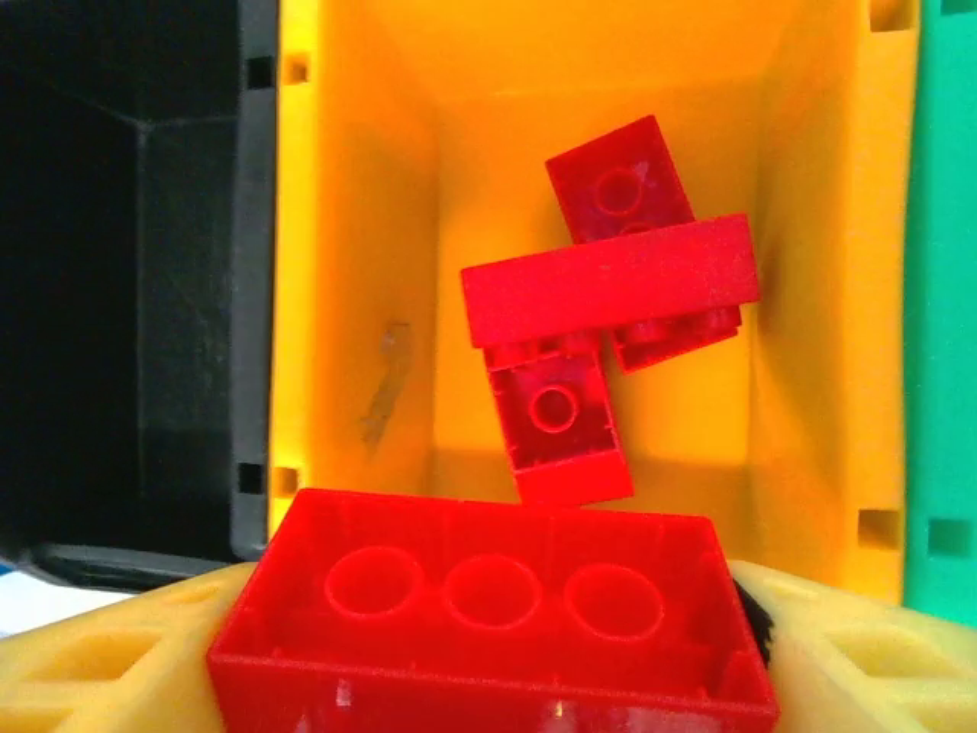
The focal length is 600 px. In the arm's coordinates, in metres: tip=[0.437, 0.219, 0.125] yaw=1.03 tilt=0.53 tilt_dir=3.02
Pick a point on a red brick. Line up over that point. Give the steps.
Red brick: at (489, 619)
Spot straight below the gripper: (491, 594)
Gap right in the picture ≈ 0.004 m
Gap up in the picture ≈ 0.003 m
Picture right, in the arm's axes = (cos(yaw), sin(yaw)) = (cos(1.03), sin(1.03)) = (0.515, 0.857)
Picture up, in the arm's axes = (-sin(yaw), cos(yaw)) = (-0.857, 0.515)
Move = gap right · picture right + gap up · picture up = 0.004 · (0.515, 0.857) + 0.003 · (-0.857, 0.515) = (-0.001, 0.005) m
Target = tip + move = (0.437, 0.219) + (-0.001, 0.005) = (0.436, 0.224) m
Length of the move = √((-0.001)² + 0.005²) = 0.005 m
Lined up already (within 0.02 m)? 0.005 < 0.02, so yes
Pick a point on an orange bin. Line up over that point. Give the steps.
Orange bin: at (351, 229)
Spot straight below the gripper: (491, 594)
Gap right in the picture ≈ -0.043 m
Gap up in the picture ≈ 0.069 m
Picture right, in the arm's axes = (cos(yaw), sin(yaw)) = (cos(1.03), sin(1.03)) = (0.515, 0.857)
Picture up, in the arm's axes = (-sin(yaw), cos(yaw)) = (-0.857, 0.515)
Move = gap right · picture right + gap up · picture up = -0.043 · (0.515, 0.857) + 0.069 · (-0.857, 0.515) = (-0.081, -0.001) m
Target = tip + move = (0.437, 0.219) + (-0.081, -0.001) = (0.356, 0.218) m
Length of the move = √((-0.081)² + (-0.001)²) = 0.081 m
Lined up already (within 0.02 m)? 0.081 ≥ 0.02, so no
